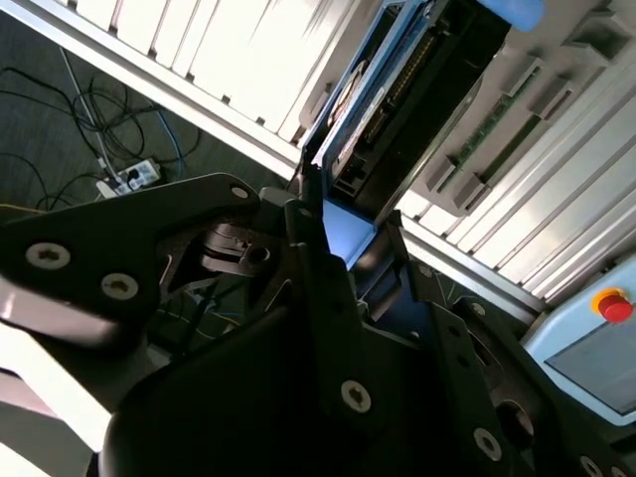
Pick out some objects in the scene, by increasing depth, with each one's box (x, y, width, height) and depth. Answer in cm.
- black cable: [0, 67, 203, 97], 126.0 cm
- white power strip: [96, 159, 65, 40], 130.7 cm

